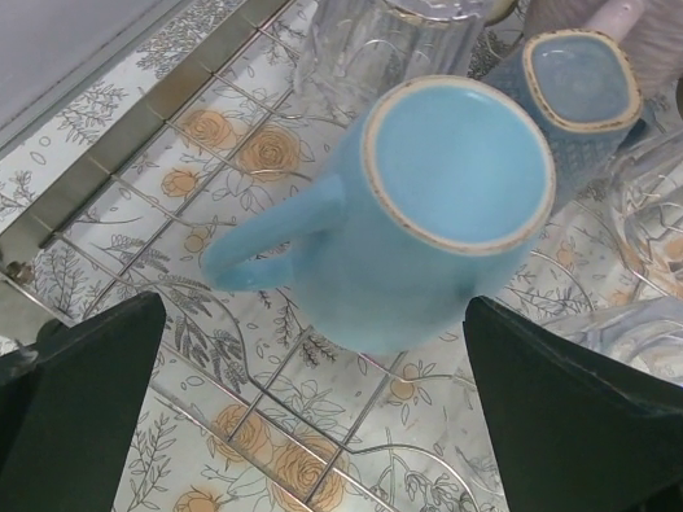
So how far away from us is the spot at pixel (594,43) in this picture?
About 19.0 cm
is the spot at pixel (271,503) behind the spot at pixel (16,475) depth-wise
Yes
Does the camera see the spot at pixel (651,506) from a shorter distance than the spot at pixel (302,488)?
Yes
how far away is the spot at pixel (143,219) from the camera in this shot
About 28.0 cm
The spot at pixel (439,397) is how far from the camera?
About 27.3 cm
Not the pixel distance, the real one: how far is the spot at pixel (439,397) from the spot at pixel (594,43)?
About 18.1 cm
